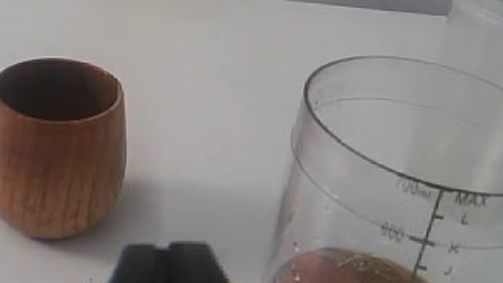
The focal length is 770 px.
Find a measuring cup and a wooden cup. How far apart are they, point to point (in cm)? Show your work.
Measuring cup: at (397, 263), depth: about 23.4 cm
Wooden cup: at (53, 132), depth: about 34.1 cm
Gap in the image plane: about 12.3 cm
Depth gap = 34.1 - 23.4 = 10.7 cm
Straight-line distance = sqrt(gap in the image plane^2 + depth gap^2) = sqrt(12.3^2 + 10.7^2) = 16.3 cm
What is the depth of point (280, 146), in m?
0.488
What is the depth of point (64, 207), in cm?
35.5
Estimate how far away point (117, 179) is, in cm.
37.4
